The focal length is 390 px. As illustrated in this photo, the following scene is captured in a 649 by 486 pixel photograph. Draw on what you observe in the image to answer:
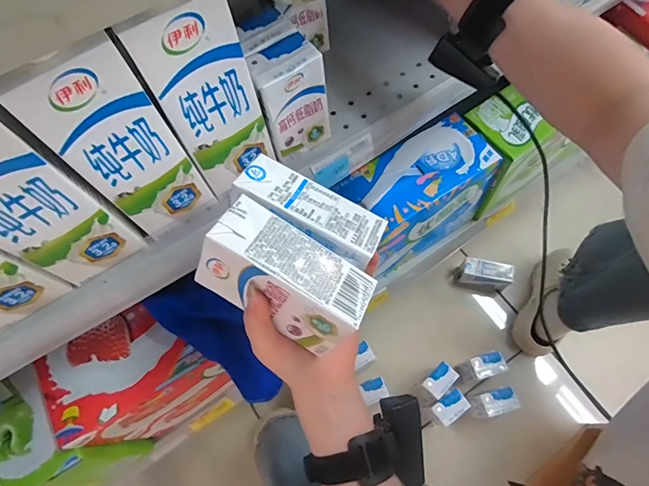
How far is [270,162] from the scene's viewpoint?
0.938ft

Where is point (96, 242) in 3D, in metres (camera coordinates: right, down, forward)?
(-0.200, 0.000, 0.349)

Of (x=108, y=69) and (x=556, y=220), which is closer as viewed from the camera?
(x=108, y=69)

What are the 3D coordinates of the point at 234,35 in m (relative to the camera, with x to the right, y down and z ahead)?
(-0.064, -0.150, 0.289)

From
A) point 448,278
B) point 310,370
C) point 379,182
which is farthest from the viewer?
point 448,278

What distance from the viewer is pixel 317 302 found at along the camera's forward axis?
0.234 meters

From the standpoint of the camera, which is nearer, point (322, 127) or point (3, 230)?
point (3, 230)

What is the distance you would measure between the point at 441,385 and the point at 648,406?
1.690 ft

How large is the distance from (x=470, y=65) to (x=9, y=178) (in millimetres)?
390

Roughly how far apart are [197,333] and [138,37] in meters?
0.330

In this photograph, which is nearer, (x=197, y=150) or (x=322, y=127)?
(x=197, y=150)

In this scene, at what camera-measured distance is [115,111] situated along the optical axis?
278mm

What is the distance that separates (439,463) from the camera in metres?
0.748

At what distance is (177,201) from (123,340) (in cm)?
23.3

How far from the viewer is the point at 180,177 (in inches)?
13.95

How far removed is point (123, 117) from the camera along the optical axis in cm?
28.6

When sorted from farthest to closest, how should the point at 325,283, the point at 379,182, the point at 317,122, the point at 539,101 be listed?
the point at 379,182 > the point at 317,122 > the point at 539,101 > the point at 325,283

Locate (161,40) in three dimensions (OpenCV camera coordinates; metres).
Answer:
(-0.106, -0.132, 0.264)

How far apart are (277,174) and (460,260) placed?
2.440 ft

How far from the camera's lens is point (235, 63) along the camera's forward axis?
12.06 inches

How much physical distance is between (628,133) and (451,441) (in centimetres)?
66.4

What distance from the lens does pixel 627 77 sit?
0.953ft

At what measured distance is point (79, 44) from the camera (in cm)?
24.0
